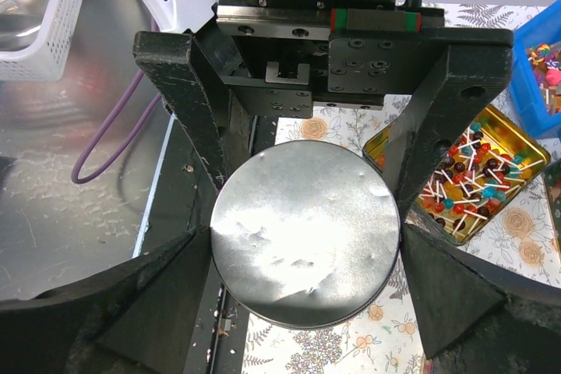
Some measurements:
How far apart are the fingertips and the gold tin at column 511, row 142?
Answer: It's 16.4 inches.
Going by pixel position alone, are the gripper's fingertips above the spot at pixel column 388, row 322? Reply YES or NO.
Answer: YES.
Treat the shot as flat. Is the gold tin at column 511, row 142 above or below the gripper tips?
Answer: The gold tin at column 511, row 142 appears above the gripper tips in the shot.
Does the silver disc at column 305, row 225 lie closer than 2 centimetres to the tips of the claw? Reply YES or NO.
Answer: YES
